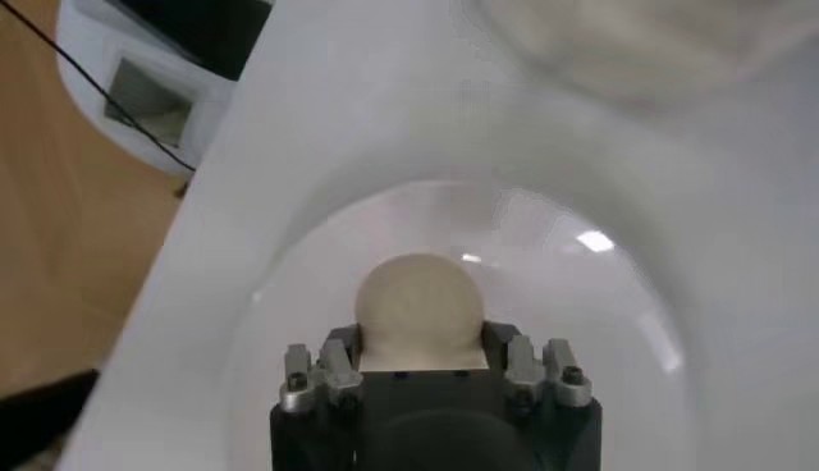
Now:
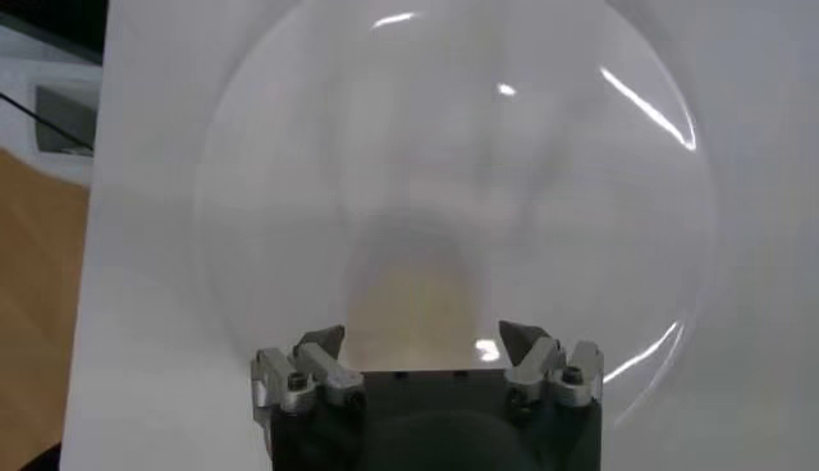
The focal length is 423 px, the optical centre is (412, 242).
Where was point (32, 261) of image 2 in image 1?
[59, 199]
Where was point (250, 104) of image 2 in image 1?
[313, 257]
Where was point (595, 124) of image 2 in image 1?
[607, 367]
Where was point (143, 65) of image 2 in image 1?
[232, 177]
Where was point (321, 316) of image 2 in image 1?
hidden
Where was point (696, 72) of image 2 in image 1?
[712, 343]
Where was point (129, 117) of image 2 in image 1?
[205, 218]
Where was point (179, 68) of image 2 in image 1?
[262, 190]
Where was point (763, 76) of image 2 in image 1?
[769, 366]
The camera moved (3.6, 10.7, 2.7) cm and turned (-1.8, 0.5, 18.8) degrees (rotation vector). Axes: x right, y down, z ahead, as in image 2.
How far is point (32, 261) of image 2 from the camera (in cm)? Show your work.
Match in image 1: (59, 199)
Lens distortion: small
Without the rotation = (59, 199) rotated by (1.8, -0.5, -18.8) degrees = (56, 303)
Disparity in y = 303 − 261 = 42 px
Pixels from centre = 303 − 242 = 61 px
Depth = (focal length × move down − pixels from centre × move ahead) / disparity = (423 × 10.7 − 61 × 2.7) / 42 = (4526.1 − 164.7) / 42 = 4361.4 / 42 = 103.8 cm
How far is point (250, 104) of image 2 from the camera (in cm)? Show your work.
Match in image 1: (313, 257)
Lens distortion: small
Without the rotation = (313, 257) rotated by (1.8, -0.5, -18.8) degrees = (317, 276)
Disparity in y = 276 − 104 = 172 px
Pixels from centre = 276 − 242 = 34 px
Depth = (focal length × move down − pixels from centre × move ahead) / disparity = (423 × 10.7 − 34 × 2.7) / 172 = (4526.1 − 91.8) / 172 = 4434.3 / 172 = 25.8 cm
